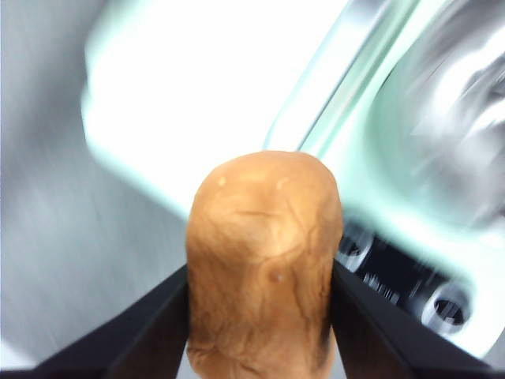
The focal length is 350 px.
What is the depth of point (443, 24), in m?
0.198
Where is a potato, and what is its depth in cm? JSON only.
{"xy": [264, 261], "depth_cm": 9.3}
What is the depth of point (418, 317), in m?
0.259
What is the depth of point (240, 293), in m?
0.096
